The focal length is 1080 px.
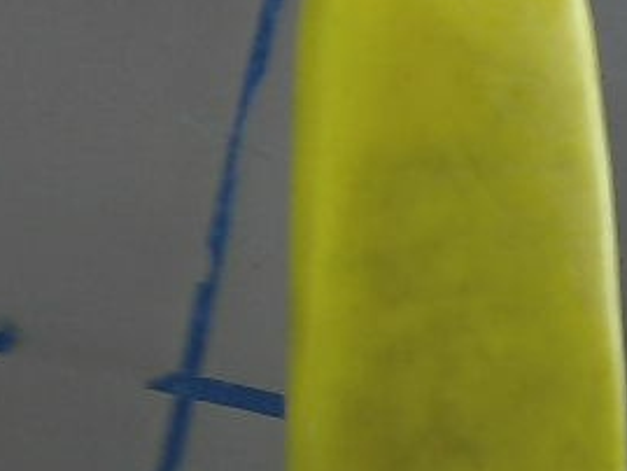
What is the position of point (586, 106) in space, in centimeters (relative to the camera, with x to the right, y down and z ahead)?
(3.2, -1.5, 12.4)

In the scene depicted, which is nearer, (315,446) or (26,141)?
(315,446)

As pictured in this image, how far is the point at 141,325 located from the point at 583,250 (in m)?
0.393

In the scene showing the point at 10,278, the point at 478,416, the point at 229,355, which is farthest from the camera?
the point at 10,278

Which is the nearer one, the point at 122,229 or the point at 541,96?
the point at 541,96

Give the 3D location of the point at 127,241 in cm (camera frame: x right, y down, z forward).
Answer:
(-8.7, 0.2, 50.5)

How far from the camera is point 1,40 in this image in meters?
0.540

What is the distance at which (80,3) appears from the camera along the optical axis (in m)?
0.534

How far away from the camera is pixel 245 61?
507 mm

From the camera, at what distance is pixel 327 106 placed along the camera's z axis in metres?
0.127

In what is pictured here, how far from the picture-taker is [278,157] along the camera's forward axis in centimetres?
49.5

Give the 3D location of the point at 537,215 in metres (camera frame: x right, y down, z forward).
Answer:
(0.024, -0.002, 0.117)

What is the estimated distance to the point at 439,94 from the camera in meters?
0.118

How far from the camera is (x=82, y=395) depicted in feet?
1.630

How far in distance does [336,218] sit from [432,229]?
12 mm

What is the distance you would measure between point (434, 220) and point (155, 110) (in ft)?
1.346

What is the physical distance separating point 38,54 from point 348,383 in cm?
44.9

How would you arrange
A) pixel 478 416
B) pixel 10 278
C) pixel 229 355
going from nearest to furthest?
pixel 478 416 → pixel 229 355 → pixel 10 278

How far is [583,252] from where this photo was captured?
0.393 ft

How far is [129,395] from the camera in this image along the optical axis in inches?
19.34

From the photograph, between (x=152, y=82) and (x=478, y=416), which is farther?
(x=152, y=82)

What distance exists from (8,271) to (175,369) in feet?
0.321

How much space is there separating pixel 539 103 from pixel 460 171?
0.47 inches
